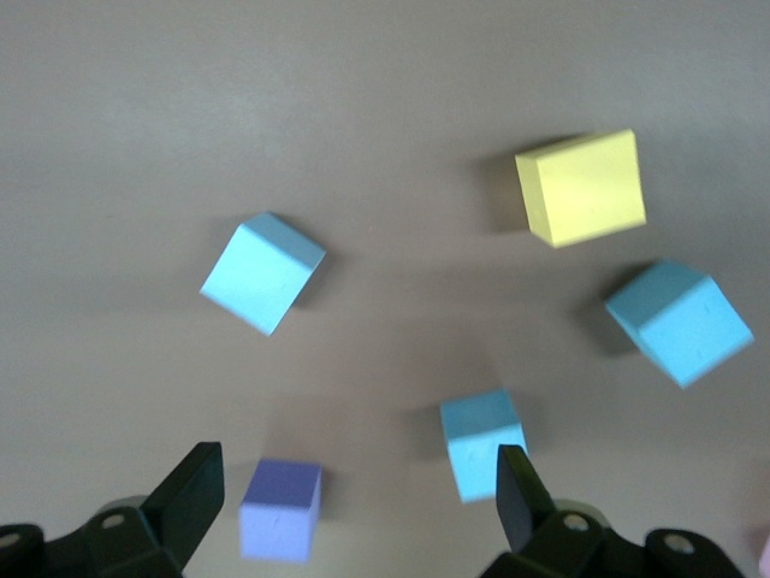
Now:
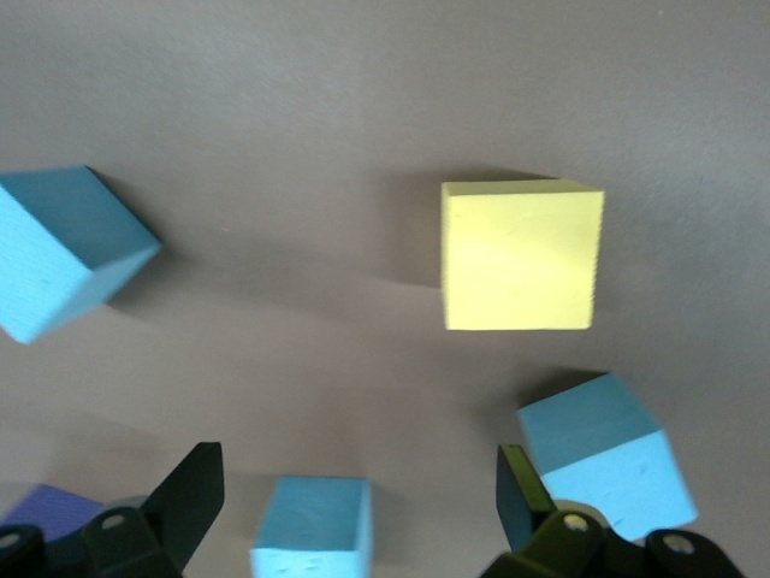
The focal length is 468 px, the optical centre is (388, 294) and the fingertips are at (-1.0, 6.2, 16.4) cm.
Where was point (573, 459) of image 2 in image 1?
[656, 317]
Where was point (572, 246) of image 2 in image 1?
[620, 171]
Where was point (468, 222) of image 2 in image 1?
[551, 172]
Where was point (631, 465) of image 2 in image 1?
[697, 308]
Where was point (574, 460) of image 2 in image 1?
[657, 318]
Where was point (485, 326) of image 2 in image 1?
[578, 237]
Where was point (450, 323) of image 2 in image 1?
[554, 242]
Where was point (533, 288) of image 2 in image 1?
[603, 205]
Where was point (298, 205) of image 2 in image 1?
[416, 199]
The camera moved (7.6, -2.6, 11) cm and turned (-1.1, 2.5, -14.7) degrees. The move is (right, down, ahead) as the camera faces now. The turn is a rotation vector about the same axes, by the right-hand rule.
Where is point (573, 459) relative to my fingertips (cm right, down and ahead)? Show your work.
Match in image 1: (656, 317)
Lens distortion: small
With the camera's turn undone = (656, 317) rotated by (1.1, -2.5, 14.7) degrees = (616, 371)
Disparity in y = 371 − 459 = -88 px
Pixels from centre = 371 − 294 = 77 px
Depth = (focal length × move down − pixels from centre × move ahead) ÷ disparity = (468 × (-2.6) − 77 × 11) ÷ (-88) = (-1216.8 − 847) ÷ (-88) = -2063.8 ÷ (-88) = 23.5 cm
Right of the camera ≈ 9.4 cm
Down from the camera ≈ 8.4 cm
From the fingertips = (right, down, depth) − fingertips = (9.4, 8.4, 23.5) − (-1.0, 6.2, 16.4) = (10.4, 2.2, 7.1) cm
Between the fingers? no
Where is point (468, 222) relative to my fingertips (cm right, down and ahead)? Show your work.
Match in image 1: (551, 172)
Lens distortion: small
With the camera's turn undone = (551, 172) rotated by (1.1, -2.5, 14.7) degrees = (556, 207)
Disparity in x = 556 − 468 = 88 px
Pixels from centre = 556 − 388 = 168 px
Depth = (focal length × move right − pixels from centre × move ahead) ÷ disparity = (468 × 7.6 − 168 × 11) ÷ 88 = (3556.8 − 1848) ÷ 88 = 1708.8 ÷ 88 = 19.4 cm
Right of the camera = (x − centre x) × depth ÷ focal length = (468 − 388) × 19.4 ÷ 468 = 3.3 cm
Down from the camera = (y − centre y) × depth ÷ focal length = (222 − 294) × 19.4 ÷ 468 = -3.0 cm
From the fingertips = (right, down, depth) − fingertips = (3.3, -3.0, 19.4) − (-1.0, 6.2, 16.4) = (4.3, -9.2, 3.0) cm
Between the fingers? no
